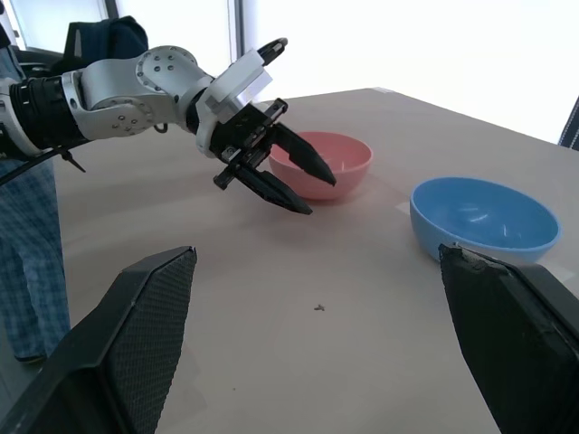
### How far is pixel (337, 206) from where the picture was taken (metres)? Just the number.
0.426

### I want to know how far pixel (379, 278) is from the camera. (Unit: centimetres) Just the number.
32.6

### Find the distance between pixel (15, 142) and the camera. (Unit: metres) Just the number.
0.313

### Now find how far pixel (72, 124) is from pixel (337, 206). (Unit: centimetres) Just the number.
28.6

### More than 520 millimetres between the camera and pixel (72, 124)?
Nope.

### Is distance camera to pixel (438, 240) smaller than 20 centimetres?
Nope.

